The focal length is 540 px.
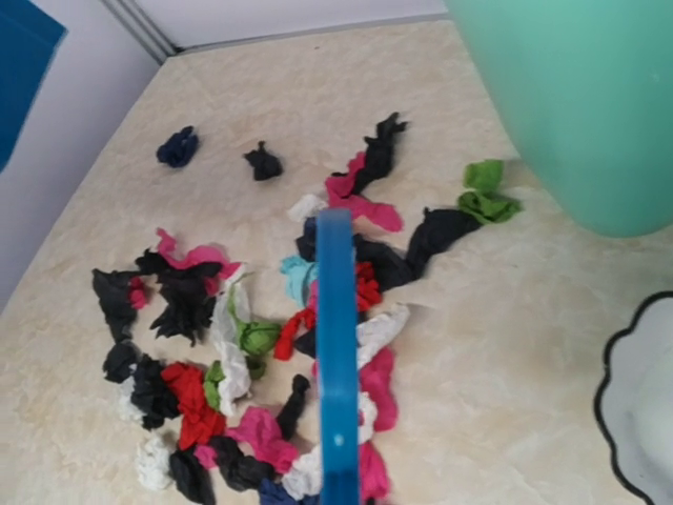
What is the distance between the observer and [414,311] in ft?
1.287

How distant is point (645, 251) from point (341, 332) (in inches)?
12.15

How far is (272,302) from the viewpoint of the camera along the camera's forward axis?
1.521 ft

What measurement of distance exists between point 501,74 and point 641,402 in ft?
0.678

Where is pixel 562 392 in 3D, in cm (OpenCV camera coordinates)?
(14.3, 8.7, 31.2)

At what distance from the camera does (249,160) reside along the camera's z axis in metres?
0.570

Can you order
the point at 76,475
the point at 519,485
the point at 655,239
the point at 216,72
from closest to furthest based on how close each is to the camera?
1. the point at 519,485
2. the point at 655,239
3. the point at 76,475
4. the point at 216,72

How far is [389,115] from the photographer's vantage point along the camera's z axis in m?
0.519

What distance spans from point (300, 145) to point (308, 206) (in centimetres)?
11.5

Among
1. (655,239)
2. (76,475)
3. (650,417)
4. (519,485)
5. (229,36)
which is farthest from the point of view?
(229,36)

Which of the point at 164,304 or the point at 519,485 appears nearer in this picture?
the point at 519,485

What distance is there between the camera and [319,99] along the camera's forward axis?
589mm

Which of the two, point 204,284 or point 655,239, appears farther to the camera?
point 204,284

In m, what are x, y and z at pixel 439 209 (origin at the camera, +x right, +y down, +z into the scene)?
(0.082, -0.033, 0.405)

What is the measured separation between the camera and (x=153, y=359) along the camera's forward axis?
0.494 metres

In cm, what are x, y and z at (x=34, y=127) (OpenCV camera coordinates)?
(-46.1, -19.4, 75.8)

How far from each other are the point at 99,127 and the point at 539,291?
767mm

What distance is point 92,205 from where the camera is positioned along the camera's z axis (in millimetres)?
722

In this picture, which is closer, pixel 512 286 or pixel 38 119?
pixel 512 286

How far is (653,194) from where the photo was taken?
28.7 centimetres

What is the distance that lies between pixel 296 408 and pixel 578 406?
19.5 centimetres

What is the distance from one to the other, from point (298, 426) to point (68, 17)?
74.8 centimetres

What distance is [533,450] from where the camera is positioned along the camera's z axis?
30.2cm
